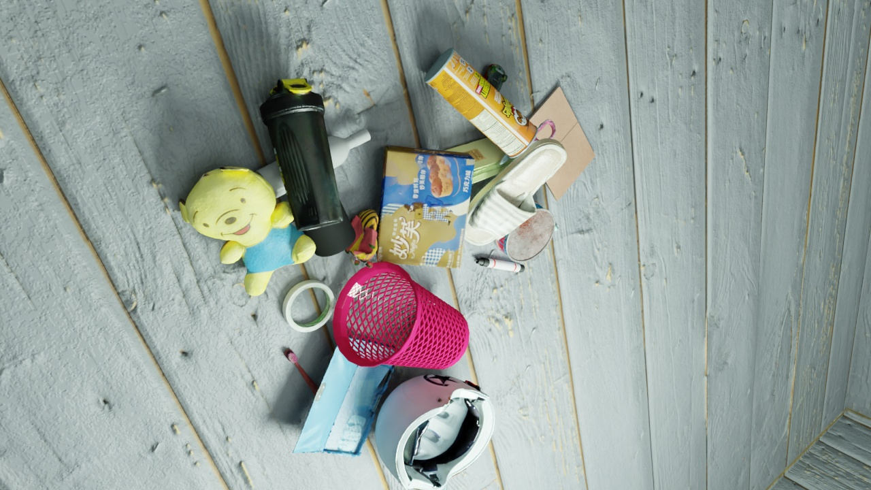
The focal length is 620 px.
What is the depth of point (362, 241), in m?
1.076
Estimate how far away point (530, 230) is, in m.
1.305
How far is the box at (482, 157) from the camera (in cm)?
121.5
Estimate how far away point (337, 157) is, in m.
0.991
